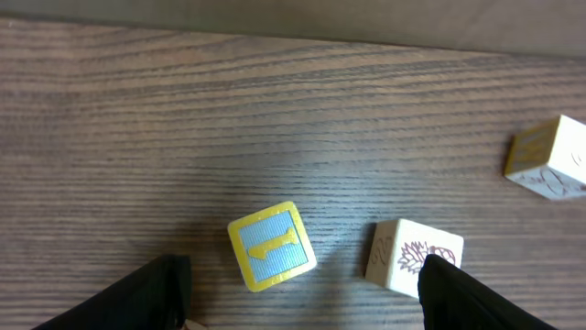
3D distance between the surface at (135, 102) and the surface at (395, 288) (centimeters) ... 16.3
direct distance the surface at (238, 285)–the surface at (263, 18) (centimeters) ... 14.8
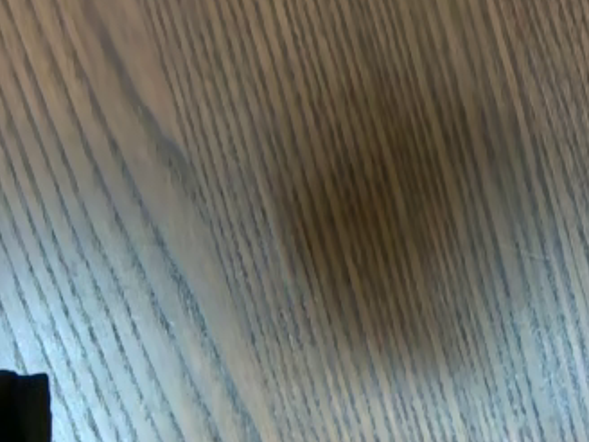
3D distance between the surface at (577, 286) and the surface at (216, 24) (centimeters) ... 11.8
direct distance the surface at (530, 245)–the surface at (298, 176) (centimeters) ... 6.4
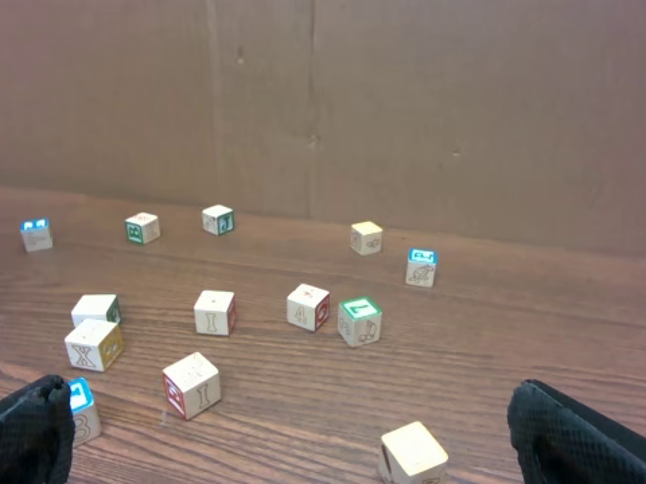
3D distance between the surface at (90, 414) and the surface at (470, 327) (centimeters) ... 32.7
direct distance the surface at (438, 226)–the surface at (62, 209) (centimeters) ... 56.9
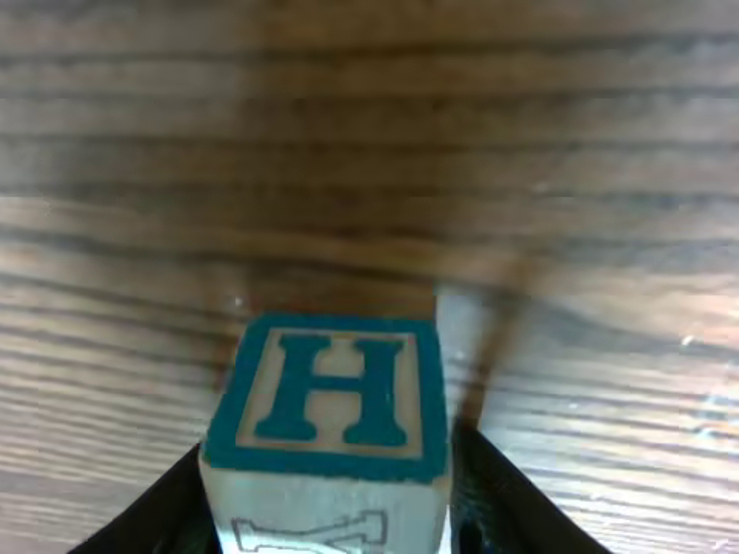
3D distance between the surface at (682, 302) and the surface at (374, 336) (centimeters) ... 4.5
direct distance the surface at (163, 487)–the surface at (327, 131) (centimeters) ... 5.2
